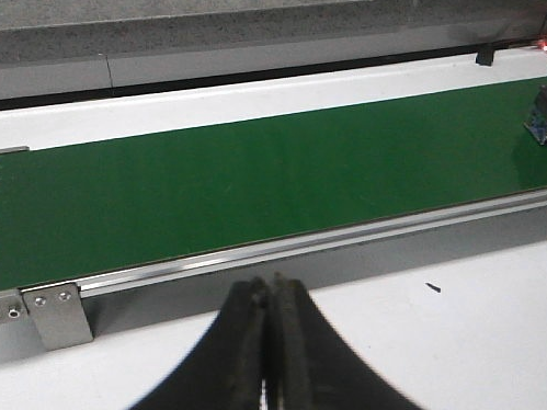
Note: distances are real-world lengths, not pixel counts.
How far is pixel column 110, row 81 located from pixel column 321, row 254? They're about 33.6 cm apart.
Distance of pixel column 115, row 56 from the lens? Pixel column 115, row 56 sits about 60.0 cm away.
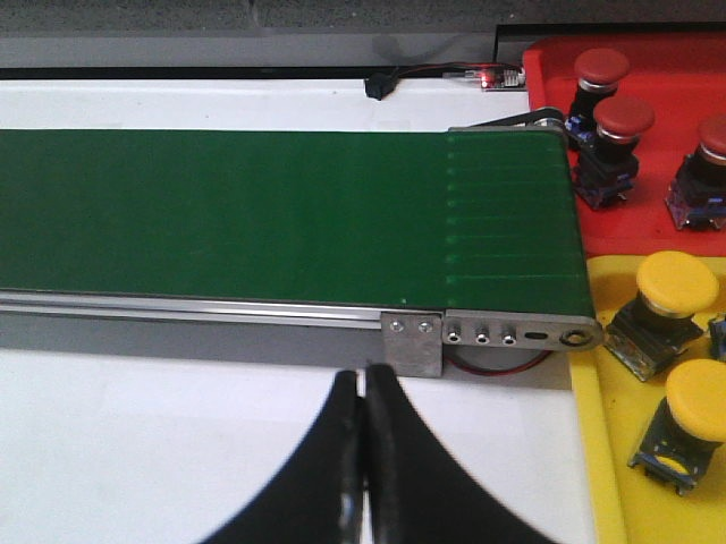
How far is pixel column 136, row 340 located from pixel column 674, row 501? They're about 34.0 cm apart.
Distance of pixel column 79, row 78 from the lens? Pixel column 79, row 78 sits about 61.0 cm away.
